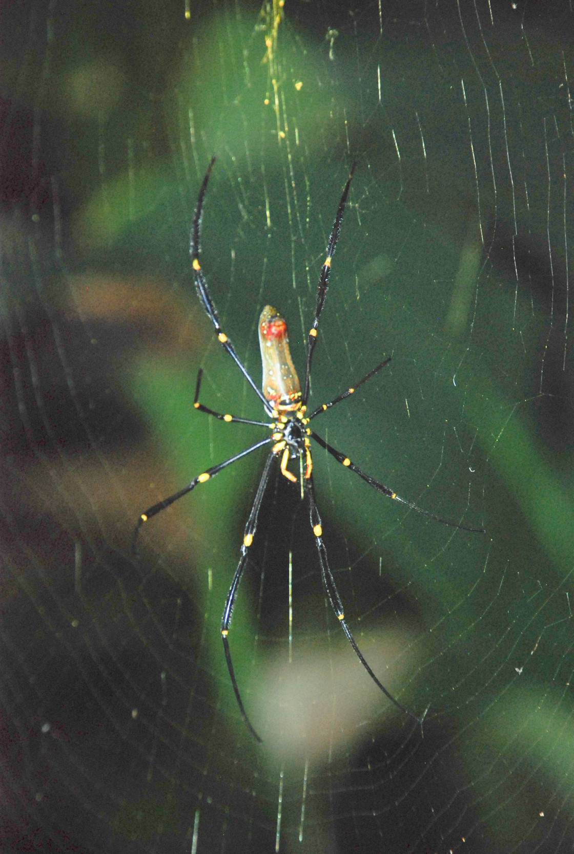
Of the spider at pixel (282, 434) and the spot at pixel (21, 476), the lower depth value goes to the spider at pixel (282, 434).
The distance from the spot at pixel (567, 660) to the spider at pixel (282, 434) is 0.09 m.
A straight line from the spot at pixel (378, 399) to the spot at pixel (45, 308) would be 0.11 m long.
